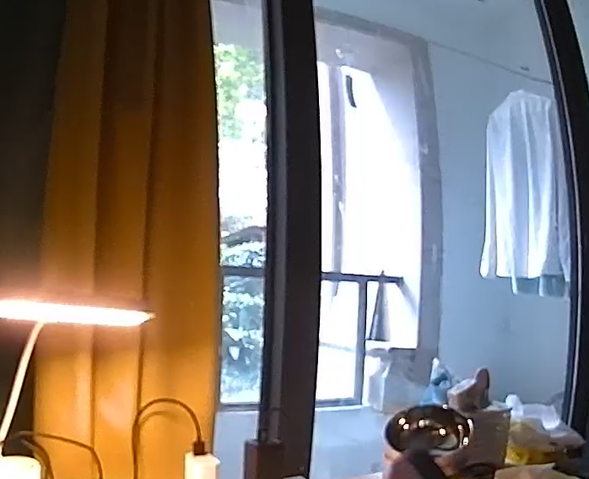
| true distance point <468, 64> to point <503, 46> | 17 centimetres |
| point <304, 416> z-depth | 79 centimetres |
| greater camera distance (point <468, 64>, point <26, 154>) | point <468, 64> |
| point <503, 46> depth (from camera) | 139 centimetres |
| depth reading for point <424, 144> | 126 centimetres |
